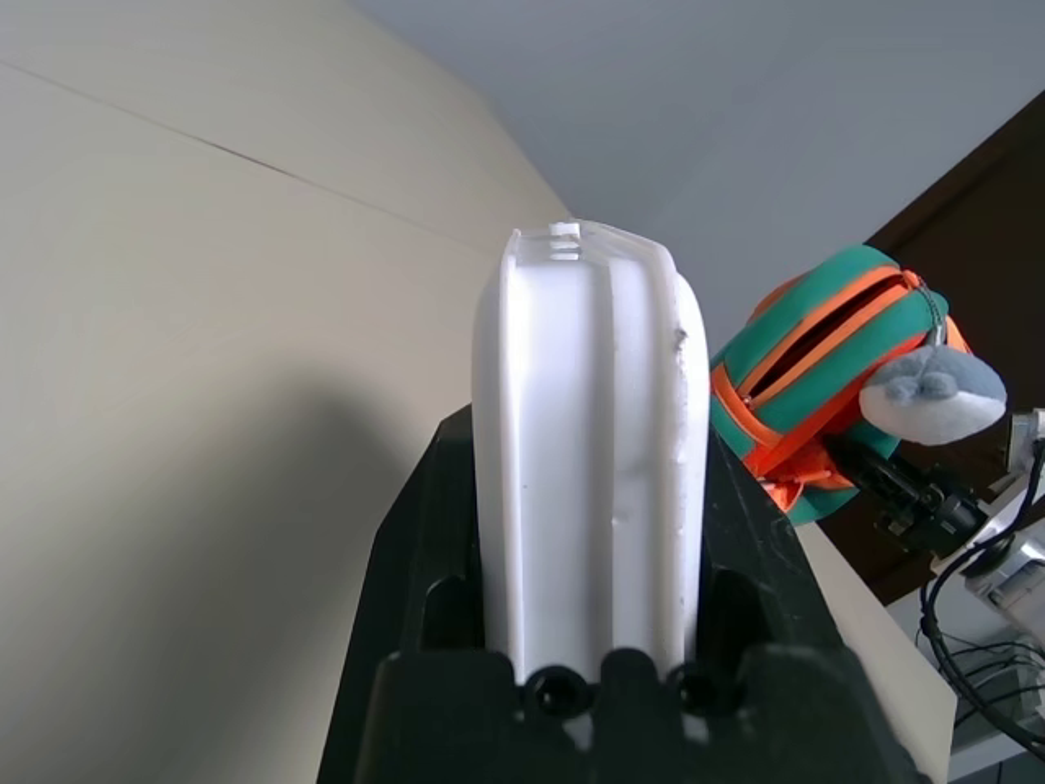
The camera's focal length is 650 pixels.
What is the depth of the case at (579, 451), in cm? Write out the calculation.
Physical size ≈ 2.8 cm
Edges: (474, 451), (704, 451)
Size in the image = 704 − 474 = 230 px
Distance from the camera = focal length × physical size ÷ size in the image = 650 × 2.8 ÷ 230 = 7.9 cm
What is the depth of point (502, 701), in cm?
6.1
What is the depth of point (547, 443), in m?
0.078
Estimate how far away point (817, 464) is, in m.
0.494
